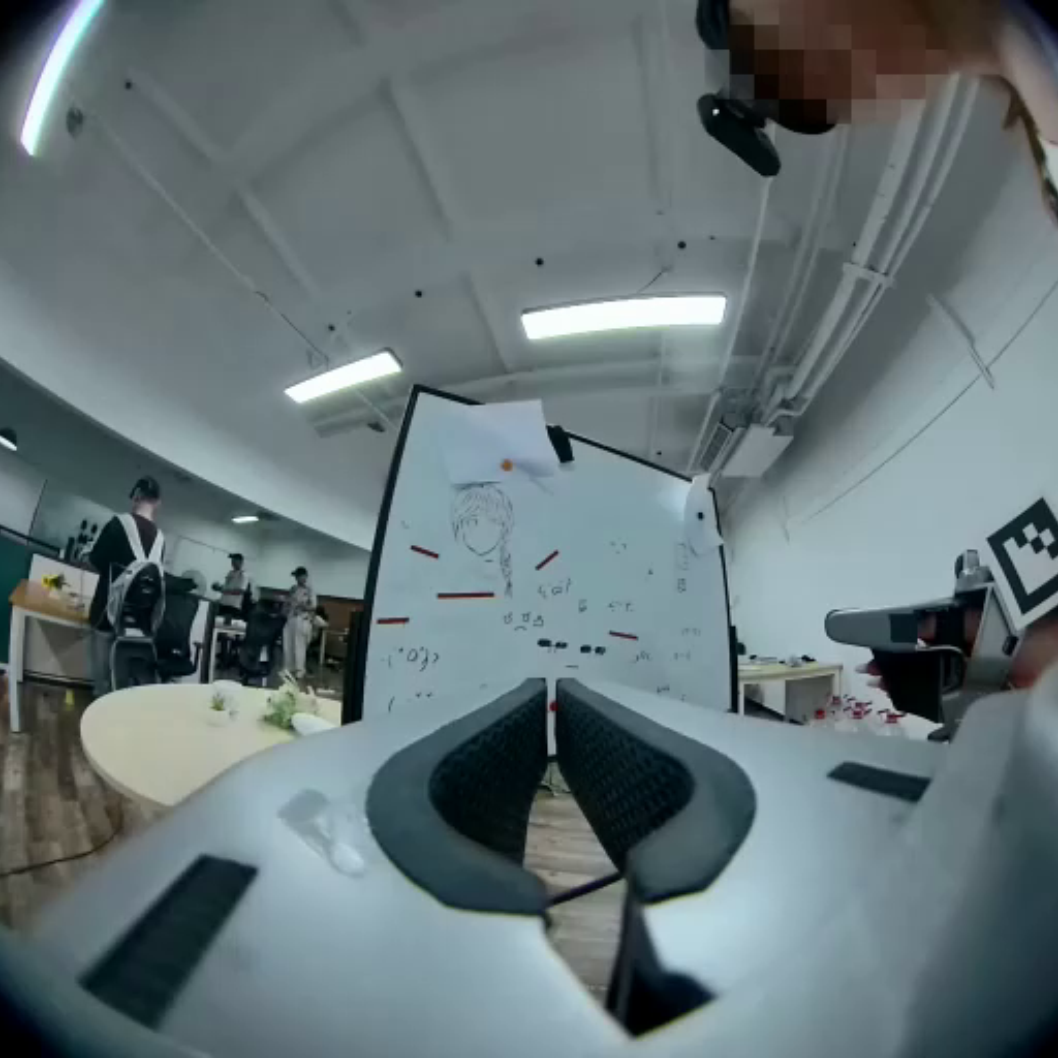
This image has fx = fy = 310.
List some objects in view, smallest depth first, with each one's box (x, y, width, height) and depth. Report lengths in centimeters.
1. white paper sheet: [438, 401, 122, 85], 77.1 cm
2. whiteboard: [362, 386, 374, 331], 82.5 cm
3. white paper sheet: [684, 473, 37, 83], 109.9 cm
4. ceiling light: [521, 295, 206, 46], 149.2 cm
5. ceiling light: [285, 349, 118, 54], 192.0 cm
6. white desk: [738, 663, 105, 58], 216.3 cm

